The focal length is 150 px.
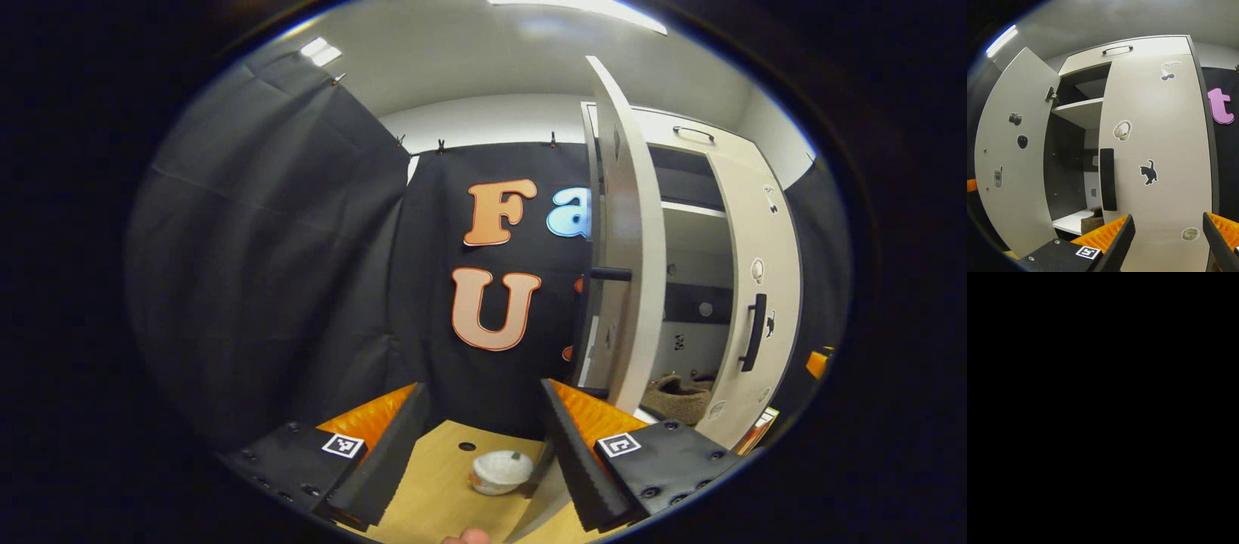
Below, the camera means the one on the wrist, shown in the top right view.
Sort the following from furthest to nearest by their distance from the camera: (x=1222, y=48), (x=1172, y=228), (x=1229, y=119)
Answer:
(x=1222, y=48), (x=1229, y=119), (x=1172, y=228)

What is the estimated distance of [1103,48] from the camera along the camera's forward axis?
50.0cm

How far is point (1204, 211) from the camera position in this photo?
0.202 meters

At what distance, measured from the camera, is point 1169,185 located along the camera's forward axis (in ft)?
0.823

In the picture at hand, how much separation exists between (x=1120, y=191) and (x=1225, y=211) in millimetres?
643

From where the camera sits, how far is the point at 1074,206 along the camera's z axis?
57.0 centimetres

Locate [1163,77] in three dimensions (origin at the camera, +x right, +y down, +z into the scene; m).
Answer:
(0.143, -0.178, 0.330)

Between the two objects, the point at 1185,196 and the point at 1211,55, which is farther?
the point at 1211,55

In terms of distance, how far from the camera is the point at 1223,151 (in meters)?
0.549

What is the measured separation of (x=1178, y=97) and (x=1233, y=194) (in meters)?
0.654

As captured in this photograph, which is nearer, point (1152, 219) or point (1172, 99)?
point (1152, 219)

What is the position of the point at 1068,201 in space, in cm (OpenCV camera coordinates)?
(-17.0, 29.2, 54.5)

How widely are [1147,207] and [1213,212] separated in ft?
0.478

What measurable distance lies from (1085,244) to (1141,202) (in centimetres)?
21.5

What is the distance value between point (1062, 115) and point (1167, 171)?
44.8 cm

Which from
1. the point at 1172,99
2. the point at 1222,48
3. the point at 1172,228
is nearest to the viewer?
the point at 1172,228

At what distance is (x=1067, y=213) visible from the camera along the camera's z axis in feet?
1.691

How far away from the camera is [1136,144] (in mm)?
306

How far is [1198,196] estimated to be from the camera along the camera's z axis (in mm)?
217

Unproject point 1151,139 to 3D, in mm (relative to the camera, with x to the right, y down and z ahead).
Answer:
(101, 9, 295)

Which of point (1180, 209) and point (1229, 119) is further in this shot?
point (1229, 119)

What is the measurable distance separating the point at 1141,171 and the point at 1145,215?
10.9 centimetres

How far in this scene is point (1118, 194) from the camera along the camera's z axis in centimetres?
29.4
